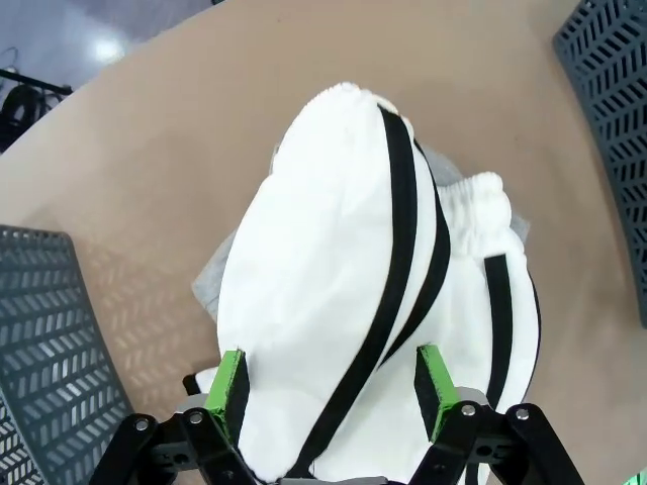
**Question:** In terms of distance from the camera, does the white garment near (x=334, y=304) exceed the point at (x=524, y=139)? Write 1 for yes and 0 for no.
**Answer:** 0

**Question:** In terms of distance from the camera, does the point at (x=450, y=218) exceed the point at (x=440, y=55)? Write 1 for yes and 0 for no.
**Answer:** 0

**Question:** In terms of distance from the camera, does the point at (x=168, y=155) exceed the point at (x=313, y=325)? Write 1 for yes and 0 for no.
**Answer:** 1

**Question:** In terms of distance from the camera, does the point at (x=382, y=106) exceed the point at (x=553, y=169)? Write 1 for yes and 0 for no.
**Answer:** 0

